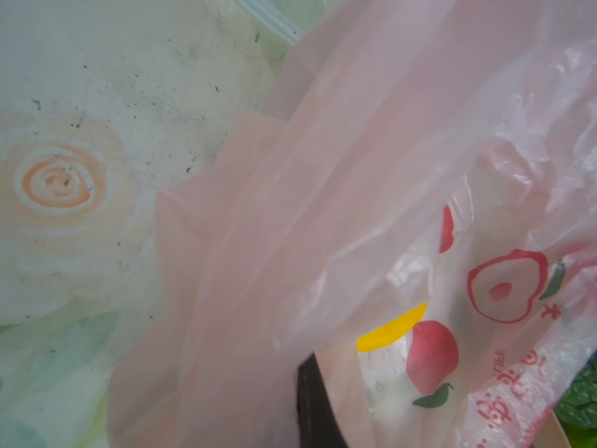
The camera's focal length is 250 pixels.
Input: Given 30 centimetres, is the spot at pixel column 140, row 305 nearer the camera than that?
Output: yes
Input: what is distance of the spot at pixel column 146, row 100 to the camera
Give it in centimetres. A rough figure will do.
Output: around 15 centimetres
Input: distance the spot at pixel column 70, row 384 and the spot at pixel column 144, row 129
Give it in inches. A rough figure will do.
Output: around 5 inches
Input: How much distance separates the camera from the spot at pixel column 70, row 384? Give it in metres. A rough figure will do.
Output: around 0.12 metres
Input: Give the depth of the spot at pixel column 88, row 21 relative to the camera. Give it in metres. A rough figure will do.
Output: around 0.14 metres
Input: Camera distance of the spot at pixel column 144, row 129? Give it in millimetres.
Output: around 145 millimetres
